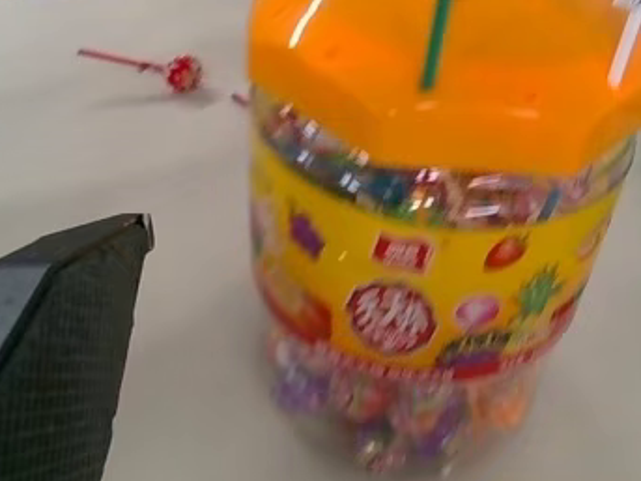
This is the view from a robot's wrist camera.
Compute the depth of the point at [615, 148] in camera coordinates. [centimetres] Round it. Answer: 23 cm.
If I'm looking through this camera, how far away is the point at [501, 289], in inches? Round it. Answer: 10 in.
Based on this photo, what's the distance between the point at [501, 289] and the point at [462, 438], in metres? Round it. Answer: 0.10 m.
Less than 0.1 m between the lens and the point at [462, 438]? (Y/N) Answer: N.
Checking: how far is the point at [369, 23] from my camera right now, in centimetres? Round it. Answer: 22 cm.
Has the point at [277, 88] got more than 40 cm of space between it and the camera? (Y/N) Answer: N.
